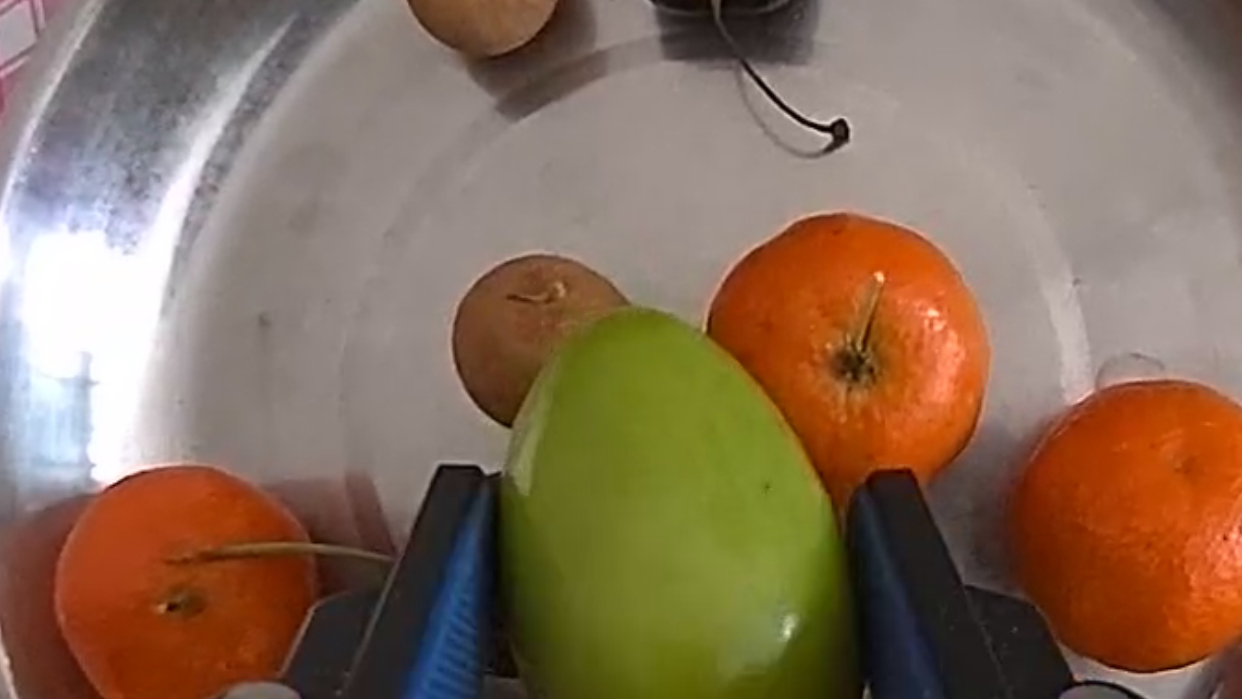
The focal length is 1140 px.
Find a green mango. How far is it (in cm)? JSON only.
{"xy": [675, 587], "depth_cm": 10.1}
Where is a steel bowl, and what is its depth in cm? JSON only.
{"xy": [1137, 52], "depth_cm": 16.2}
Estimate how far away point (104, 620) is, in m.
0.139
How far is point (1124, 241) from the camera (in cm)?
15.8
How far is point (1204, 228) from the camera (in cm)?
15.5
